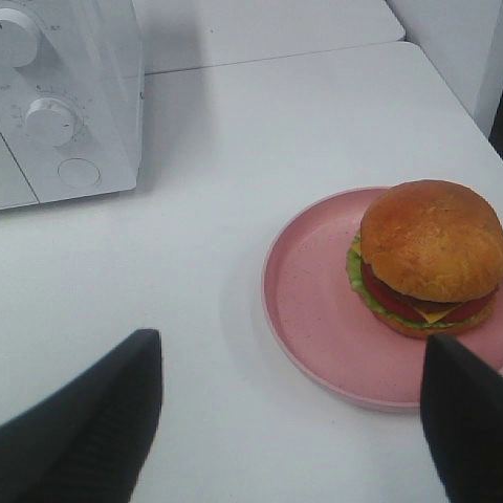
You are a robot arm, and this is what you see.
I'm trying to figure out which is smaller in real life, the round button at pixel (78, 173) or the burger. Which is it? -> round button
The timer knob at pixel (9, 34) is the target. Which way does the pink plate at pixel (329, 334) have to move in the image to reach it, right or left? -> left
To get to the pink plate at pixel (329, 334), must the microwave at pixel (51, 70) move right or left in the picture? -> right
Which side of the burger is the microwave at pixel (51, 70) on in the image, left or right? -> left
